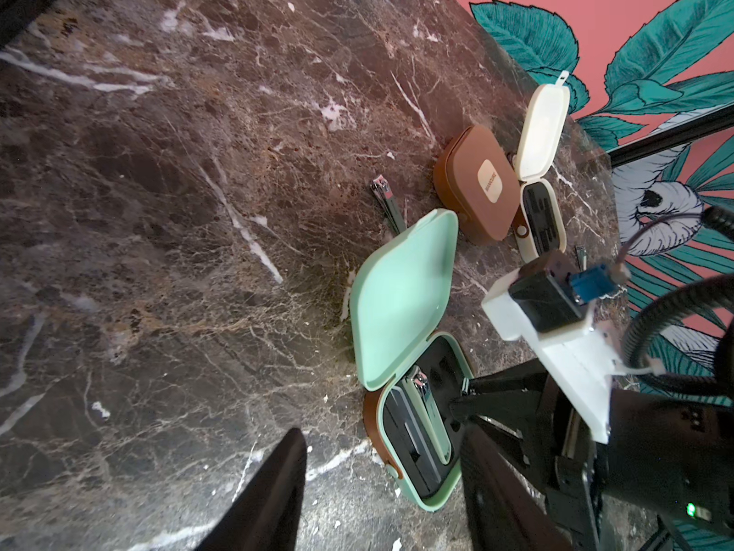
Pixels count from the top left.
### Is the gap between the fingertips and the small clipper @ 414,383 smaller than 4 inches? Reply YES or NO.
NO.

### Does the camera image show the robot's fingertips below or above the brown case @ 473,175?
Below.

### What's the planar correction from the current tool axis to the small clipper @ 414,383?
Right by 1.1 inches / down by 4.1 inches.

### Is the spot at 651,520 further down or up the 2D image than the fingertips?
Down.

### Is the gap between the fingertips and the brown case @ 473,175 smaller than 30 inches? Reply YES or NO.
YES.

